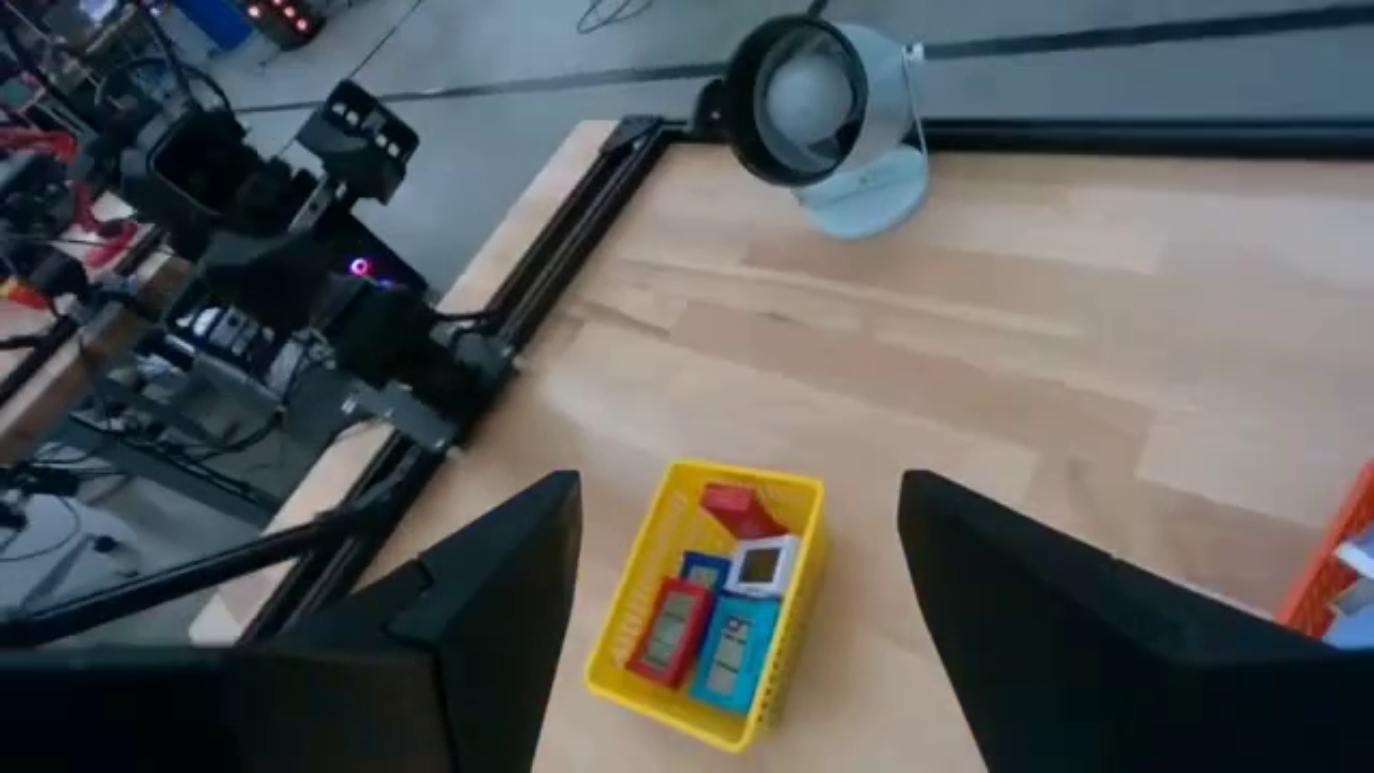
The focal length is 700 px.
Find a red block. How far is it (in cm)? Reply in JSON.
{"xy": [743, 512], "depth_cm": 42.6}
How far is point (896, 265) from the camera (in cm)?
54.1
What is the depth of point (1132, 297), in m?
0.438
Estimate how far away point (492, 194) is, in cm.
279.9
